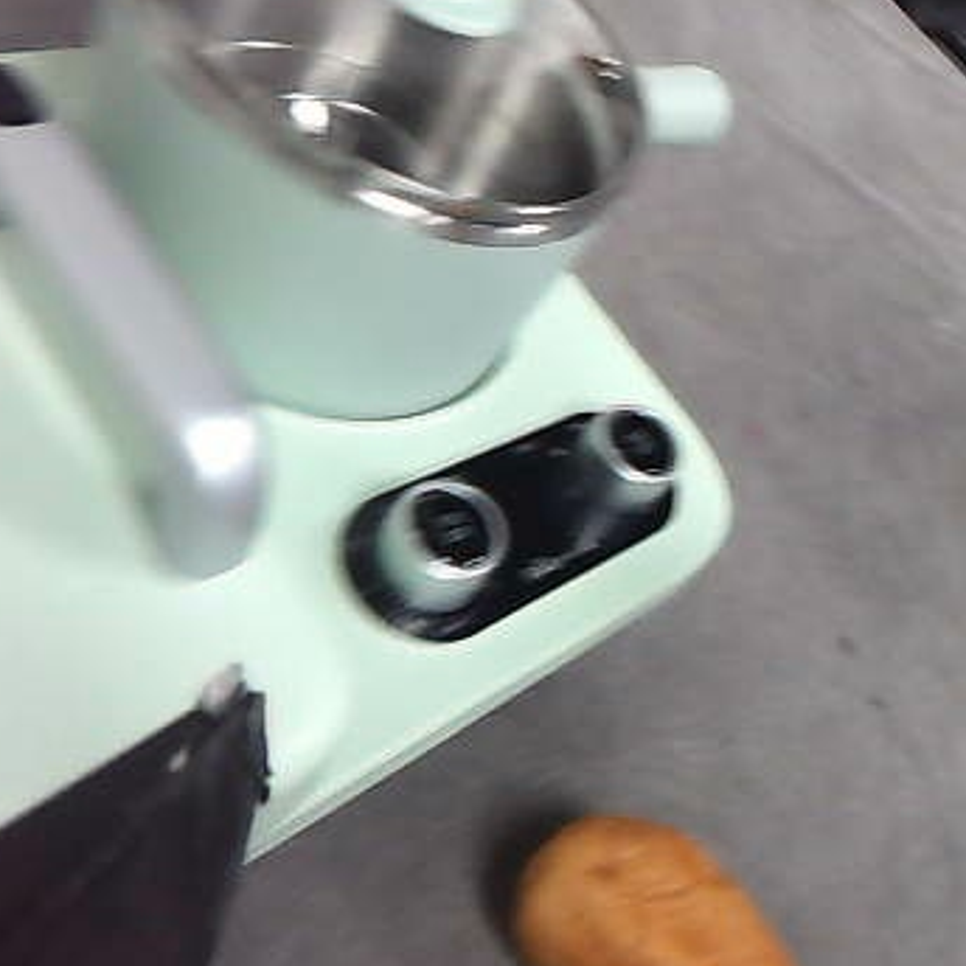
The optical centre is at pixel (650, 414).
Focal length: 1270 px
How many cm is the knob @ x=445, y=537 from the camera along each axis? The axes are x forward, y right, z down; give signed x, y, z.
=> (36.2, -5.8, 3.5)
Tell me the coordinates of the lid in the camera's frame of reference, where the axes are x forward, y right, z down, in cm.
=> (35.4, -7.9, -11.3)
